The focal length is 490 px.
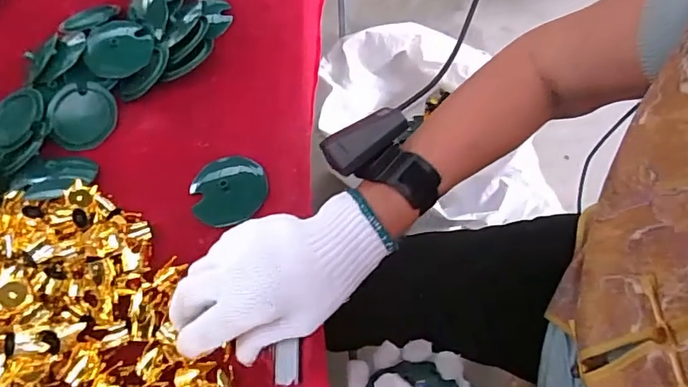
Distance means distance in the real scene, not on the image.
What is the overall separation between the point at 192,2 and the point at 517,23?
3.880 ft

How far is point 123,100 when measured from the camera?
539 mm

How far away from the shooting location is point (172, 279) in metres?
0.427

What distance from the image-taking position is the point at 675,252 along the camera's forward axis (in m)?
0.315

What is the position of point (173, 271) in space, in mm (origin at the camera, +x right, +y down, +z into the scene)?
(-150, 68, 431)

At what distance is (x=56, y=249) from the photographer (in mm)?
424

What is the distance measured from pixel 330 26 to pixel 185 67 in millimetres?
1117

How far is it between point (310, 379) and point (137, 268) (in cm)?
18.0

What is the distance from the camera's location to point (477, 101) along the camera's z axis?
39.7 cm

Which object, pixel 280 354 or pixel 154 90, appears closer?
pixel 280 354

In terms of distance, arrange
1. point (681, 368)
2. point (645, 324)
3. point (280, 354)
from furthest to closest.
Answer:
1. point (280, 354)
2. point (645, 324)
3. point (681, 368)

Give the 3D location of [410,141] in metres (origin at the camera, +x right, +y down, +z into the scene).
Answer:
(0.055, -0.044, 0.410)

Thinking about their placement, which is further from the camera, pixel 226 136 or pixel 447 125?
pixel 226 136

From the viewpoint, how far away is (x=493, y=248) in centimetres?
55.9

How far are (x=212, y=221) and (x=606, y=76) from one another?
35.3 cm

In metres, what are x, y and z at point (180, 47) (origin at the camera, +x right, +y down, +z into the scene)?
(-0.186, -0.166, 0.560)

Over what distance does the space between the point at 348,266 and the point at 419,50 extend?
1.946 ft

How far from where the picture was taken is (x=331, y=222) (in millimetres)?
388

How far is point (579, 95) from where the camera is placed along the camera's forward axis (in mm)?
398

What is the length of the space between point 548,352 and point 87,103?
53.5 centimetres

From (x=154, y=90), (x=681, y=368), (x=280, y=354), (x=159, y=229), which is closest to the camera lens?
(x=681, y=368)

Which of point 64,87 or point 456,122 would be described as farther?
point 64,87

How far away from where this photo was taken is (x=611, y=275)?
34.8 centimetres
